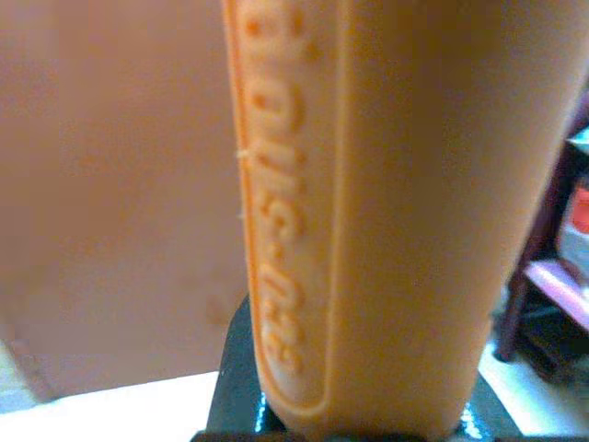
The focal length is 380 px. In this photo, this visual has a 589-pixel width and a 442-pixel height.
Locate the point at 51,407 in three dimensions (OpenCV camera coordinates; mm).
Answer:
(-660, 499, 999)

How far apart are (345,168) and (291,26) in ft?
0.06

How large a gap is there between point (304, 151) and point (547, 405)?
3.631 ft

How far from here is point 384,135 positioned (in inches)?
1.69

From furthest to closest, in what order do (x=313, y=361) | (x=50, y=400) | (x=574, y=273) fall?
(x=50, y=400) > (x=574, y=273) > (x=313, y=361)

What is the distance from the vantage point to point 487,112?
1.63 inches

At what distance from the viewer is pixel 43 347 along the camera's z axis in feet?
3.04

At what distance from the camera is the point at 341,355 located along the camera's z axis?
57 millimetres

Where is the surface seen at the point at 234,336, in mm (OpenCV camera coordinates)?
(-13, 24, 79)

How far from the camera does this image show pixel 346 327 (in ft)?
0.18

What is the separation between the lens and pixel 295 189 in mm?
50

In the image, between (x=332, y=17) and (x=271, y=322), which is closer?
(x=332, y=17)

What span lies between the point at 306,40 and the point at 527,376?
1140 mm

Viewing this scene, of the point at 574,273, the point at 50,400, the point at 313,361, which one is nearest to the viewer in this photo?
the point at 313,361

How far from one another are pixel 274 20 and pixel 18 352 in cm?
116.7

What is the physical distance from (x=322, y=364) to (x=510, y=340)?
1.07m

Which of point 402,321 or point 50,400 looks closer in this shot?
point 402,321

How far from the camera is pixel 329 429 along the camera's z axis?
6.4cm

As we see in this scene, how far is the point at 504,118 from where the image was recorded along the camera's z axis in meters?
0.04

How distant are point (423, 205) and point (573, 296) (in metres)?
0.89

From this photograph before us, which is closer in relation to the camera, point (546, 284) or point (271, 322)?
point (271, 322)

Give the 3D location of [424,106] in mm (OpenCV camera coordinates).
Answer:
(14, -13, 41)

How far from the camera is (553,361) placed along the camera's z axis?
2.804 ft
